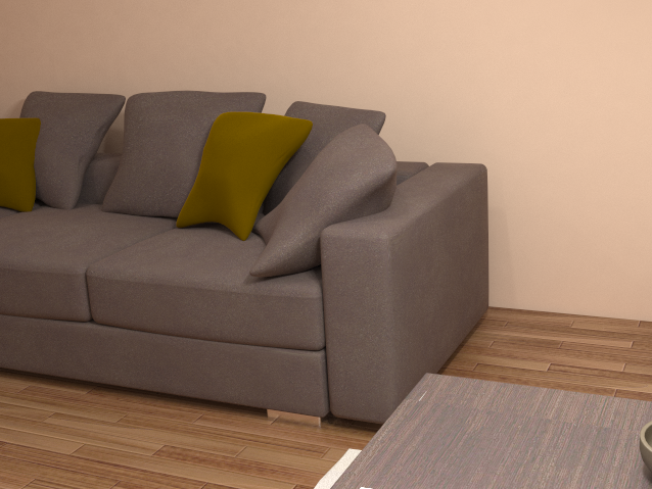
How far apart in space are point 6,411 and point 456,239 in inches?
75.2

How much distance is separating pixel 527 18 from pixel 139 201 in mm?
1956

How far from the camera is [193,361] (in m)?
3.45

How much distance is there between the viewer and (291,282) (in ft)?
10.6

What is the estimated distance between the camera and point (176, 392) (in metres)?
3.53

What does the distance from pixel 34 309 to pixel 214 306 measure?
0.87 m

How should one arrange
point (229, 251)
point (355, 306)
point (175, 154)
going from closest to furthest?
point (355, 306) → point (229, 251) → point (175, 154)

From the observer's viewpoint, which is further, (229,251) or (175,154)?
(175,154)

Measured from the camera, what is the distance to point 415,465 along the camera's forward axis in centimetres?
191

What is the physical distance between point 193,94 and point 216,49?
19.7 inches

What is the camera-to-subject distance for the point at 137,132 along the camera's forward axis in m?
4.29

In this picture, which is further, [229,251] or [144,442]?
[229,251]

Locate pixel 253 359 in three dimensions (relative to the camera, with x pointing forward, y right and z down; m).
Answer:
(3.33, -0.26, 0.42)

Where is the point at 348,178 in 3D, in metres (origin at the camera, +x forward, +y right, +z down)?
(3.10, 0.08, -0.23)

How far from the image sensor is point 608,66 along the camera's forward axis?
391cm

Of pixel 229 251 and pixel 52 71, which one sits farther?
pixel 52 71

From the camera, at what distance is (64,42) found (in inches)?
201

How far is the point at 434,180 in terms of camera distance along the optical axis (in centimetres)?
374

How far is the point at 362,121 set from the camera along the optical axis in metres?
3.71

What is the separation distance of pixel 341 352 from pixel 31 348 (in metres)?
1.43

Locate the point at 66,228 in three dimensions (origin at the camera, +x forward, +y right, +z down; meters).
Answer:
(4.04, -1.15, -0.07)

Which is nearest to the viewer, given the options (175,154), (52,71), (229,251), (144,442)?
(144,442)

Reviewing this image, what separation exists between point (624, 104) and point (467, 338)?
1.24m
